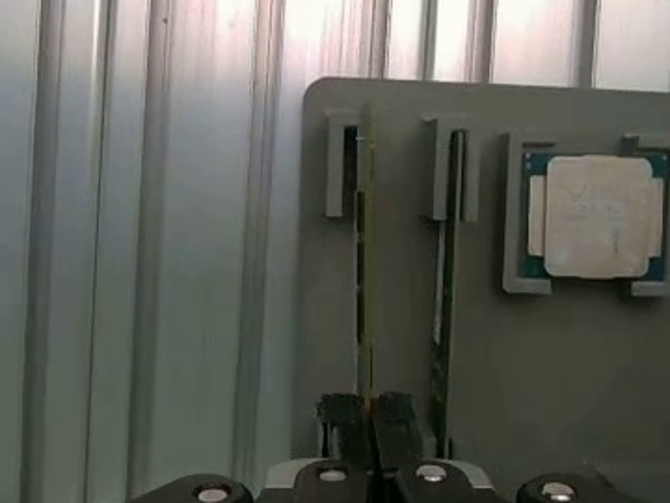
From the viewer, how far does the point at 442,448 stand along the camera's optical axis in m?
0.26

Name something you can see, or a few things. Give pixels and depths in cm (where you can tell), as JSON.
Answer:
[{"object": "holder", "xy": [522, 218], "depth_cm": 26.1}, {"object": "ram", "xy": [365, 276]}, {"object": "square silver CPU", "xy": [596, 215], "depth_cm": 26.0}]

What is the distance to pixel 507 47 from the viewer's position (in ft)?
0.89

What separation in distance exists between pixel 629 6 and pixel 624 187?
7.3cm

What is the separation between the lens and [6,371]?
0.28m

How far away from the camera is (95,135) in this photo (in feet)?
0.89

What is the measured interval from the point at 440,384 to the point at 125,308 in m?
0.12

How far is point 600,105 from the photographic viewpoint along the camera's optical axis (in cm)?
26.9

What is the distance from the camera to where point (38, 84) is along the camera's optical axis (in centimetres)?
26.8

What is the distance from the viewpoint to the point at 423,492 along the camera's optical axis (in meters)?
0.11

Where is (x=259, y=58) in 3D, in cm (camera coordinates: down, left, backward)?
(-7.3, 2.8, -27.2)

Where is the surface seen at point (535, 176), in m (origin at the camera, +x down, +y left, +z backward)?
(-0.027, -0.071, -0.259)

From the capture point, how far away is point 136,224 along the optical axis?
274 millimetres

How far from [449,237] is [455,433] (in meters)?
0.08

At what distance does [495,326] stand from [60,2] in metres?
0.20
